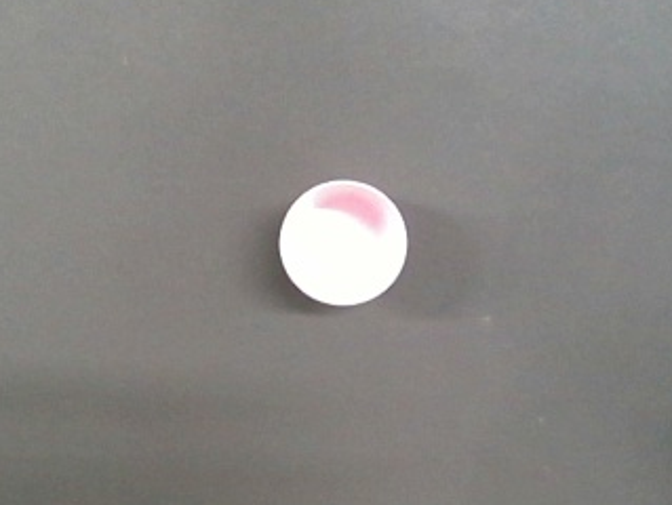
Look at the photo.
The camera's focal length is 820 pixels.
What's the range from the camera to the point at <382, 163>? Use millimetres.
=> 582 millimetres
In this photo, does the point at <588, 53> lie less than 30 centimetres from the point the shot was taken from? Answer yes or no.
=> no
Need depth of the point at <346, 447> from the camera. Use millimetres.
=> 605 millimetres
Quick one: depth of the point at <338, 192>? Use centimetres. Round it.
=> 53 centimetres
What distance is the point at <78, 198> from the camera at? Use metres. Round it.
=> 0.59 metres
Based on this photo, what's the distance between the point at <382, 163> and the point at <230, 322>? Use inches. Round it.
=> 6 inches
